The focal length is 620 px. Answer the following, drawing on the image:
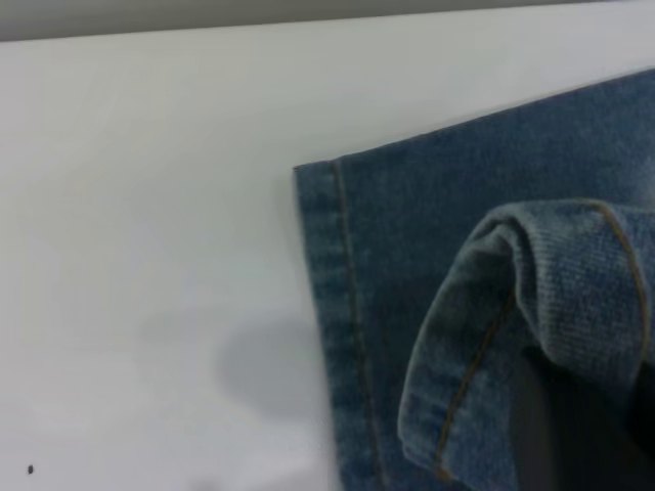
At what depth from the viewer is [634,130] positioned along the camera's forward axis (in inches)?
10.16

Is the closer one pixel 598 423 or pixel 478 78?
pixel 598 423

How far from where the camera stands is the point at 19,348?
0.698 ft

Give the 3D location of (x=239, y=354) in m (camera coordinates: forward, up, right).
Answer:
(0.215, -0.035, -0.032)

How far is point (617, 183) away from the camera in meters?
0.25

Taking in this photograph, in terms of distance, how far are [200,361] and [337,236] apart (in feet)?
0.22

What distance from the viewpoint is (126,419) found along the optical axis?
20.5cm

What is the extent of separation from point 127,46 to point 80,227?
84mm

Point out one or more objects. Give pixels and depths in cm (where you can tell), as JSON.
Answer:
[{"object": "leg", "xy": [553, 297]}, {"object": "table", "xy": [154, 256], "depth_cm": 22.7}]

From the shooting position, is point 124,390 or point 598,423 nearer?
point 598,423

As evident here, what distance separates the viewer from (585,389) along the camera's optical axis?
0.354 ft

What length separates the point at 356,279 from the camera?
228 millimetres

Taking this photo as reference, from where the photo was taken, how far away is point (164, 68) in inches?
10.26

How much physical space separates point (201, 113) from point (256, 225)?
0.06 metres

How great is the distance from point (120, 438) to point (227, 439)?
1.34 inches

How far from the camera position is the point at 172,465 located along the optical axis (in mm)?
200

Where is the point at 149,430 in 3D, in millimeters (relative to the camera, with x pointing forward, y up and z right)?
(204, -58, -59)
